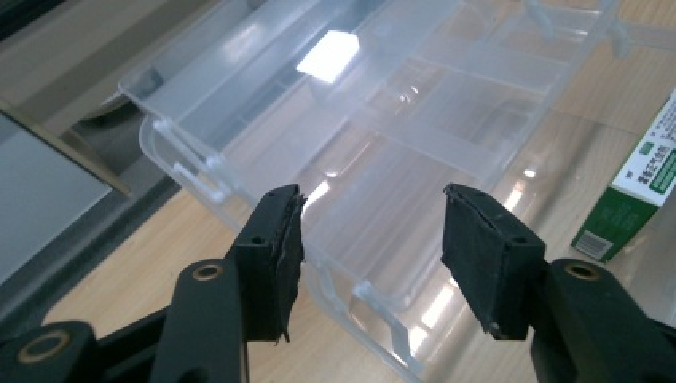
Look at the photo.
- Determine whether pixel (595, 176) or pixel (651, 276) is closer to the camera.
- pixel (651, 276)
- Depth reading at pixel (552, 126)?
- 35.8 centimeters
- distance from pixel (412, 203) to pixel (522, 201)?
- 10.2 centimeters
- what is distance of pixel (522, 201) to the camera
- 32.3 centimeters
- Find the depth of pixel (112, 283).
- 39.2 centimeters
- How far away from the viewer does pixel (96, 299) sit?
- 38.5 centimeters
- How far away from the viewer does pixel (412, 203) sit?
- 35.2 centimeters
